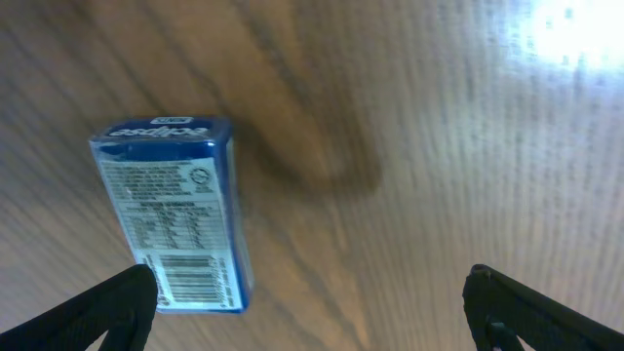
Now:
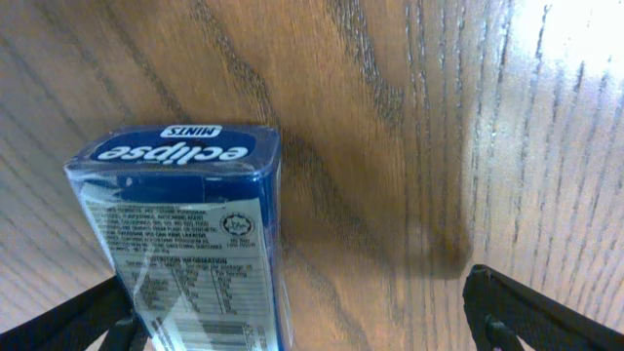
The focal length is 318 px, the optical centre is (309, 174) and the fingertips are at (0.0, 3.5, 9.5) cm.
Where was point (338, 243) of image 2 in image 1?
[287, 201]
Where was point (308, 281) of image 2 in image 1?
[270, 236]
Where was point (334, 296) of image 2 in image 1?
[292, 248]
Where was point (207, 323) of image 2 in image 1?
[183, 257]
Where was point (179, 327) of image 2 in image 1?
[163, 262]
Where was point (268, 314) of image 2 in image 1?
[226, 248]
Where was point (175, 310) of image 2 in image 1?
[160, 247]
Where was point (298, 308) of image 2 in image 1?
[265, 260]
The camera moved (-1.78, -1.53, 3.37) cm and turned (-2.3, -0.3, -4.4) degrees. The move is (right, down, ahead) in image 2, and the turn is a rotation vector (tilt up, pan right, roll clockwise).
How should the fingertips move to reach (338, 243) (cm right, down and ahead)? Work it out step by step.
In image 1: (287, 201)
Lens distortion: small
With the camera's turn undone = (287, 201) rotated by (2.3, 0.3, 4.4) degrees = (287, 186)
Parallax in y = 186 − 243 = -57 px
Pixels from centre = 186 − 174 = 12 px
Depth = (focal length × move down − pixels from centre × move ahead) / parallax = (318 × (-1.53) − 12 × 3.37) / (-57) = (-486.54 − 40.44) / (-57) = -526.98 / (-57) = 9.2 cm
Right of the camera = (x − centre x) × depth / focal length = (338 − 309) × 9.2 / 318 = 0.8 cm
Down from the camera = (y − centre y) × depth / focal length = (243 − 174) × 9.2 / 318 = 2.0 cm
From the fingertips = (right, down, depth) − fingertips = (0.8, 2.0, 9.2) − (0.0, 3.5, 9.5) = (0.8, -1.5, -0.3) cm
Between the fingers? maybe
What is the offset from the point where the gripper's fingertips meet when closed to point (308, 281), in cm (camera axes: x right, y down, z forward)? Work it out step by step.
In image 1: (270, 236)
Lens distortion: small
With the camera's turn undone = (270, 236) rotated by (2.3, 0.3, 4.4) degrees = (268, 220)
Parallax in y = 220 − 281 = -61 px
Pixels from centre = 220 − 174 = 46 px
Depth = (focal length × move down − pixels from centre × move ahead) / parallax = (318 × (-1.53) − 46 × 3.37) / (-61) = (-486.54 − 155.02) / (-61) = -641.56 / (-61) = 10.5 cm
Right of the camera = (x − centre x) × depth / focal length = (308 − 309) × 10.5 / 318 = 0.0 cm
Down from the camera = (y − centre y) × depth / focal length = (281 − 174) × 10.5 / 318 = 3.5 cm
From the fingertips = (right, down, depth) − fingertips = (0.0, 3.5, 10.5) − (0.0, 3.5, 9.5) = (0.0, 0.0, 1.0) cm
Between the fingers? maybe
